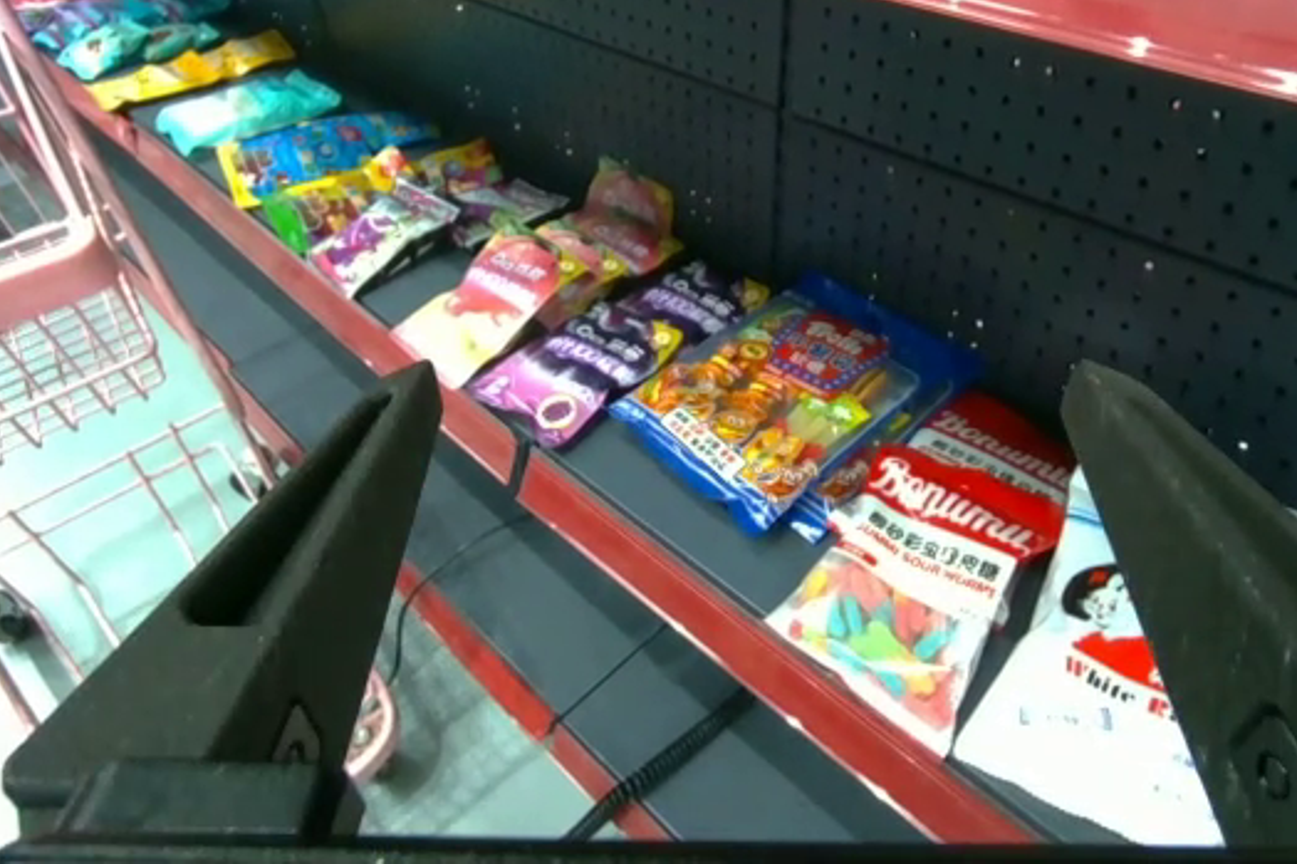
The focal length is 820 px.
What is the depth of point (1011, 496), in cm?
53.2
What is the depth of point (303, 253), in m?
0.833
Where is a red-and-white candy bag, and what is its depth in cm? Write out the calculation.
Location: (949, 531)
Endpoints: (832, 545), (989, 624)
Size in the image = √((989 - 832)² + (624 - 545)²) = 176 px
True size ≈ 10.3 cm
Distance = focal length × true size / size in the image = 820 × 10.3 / 176 = 48.0 cm
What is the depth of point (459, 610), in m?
1.007
